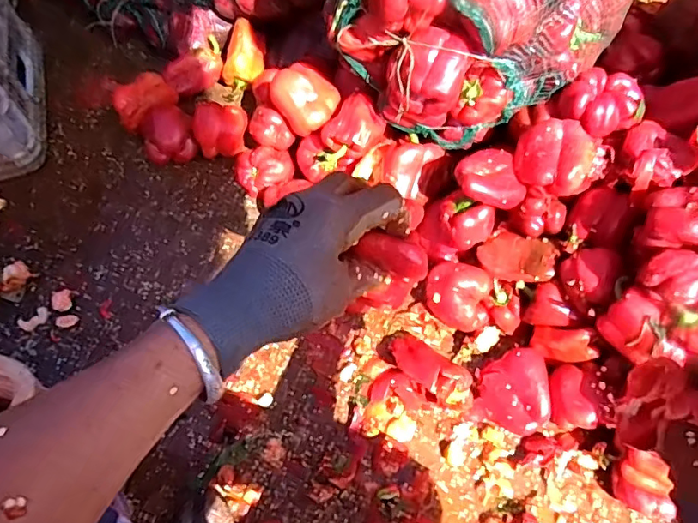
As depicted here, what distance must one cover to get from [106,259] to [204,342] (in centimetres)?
63.7

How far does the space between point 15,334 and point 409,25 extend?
0.693 m

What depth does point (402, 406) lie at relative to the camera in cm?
69.4

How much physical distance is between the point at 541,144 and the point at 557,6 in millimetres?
156

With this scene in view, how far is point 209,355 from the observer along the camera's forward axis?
270mm

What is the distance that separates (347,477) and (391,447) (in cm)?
6.8

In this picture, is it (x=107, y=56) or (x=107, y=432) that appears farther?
(x=107, y=56)

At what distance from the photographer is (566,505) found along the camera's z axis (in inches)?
25.85

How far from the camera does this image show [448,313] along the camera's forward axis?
73.2cm

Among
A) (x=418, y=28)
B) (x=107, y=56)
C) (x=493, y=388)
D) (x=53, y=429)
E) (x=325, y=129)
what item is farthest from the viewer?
(x=107, y=56)

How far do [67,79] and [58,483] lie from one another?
100.0 cm

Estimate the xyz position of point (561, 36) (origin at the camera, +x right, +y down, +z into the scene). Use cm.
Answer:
(24.9, -26.5, 61.8)

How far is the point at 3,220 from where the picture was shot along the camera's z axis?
0.859 metres

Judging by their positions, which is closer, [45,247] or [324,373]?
[324,373]

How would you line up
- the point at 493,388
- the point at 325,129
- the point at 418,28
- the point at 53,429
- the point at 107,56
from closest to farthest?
the point at 53,429 < the point at 418,28 < the point at 493,388 < the point at 325,129 < the point at 107,56

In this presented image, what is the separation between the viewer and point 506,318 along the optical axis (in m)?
0.725

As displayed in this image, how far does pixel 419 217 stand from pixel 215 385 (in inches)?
21.80

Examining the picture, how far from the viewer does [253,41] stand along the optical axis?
3.114 ft

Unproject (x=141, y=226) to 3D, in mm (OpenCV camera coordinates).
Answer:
(-337, -56, 852)

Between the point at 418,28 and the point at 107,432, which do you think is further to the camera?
the point at 418,28

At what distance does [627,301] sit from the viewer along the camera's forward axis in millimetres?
602

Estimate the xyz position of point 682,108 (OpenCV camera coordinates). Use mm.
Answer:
(457, -210, 719)

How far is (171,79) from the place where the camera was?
93.9 centimetres
